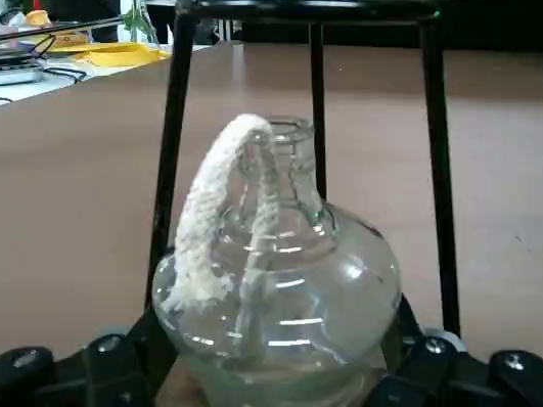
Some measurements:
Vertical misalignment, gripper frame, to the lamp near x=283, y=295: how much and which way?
up: 0.7 inches
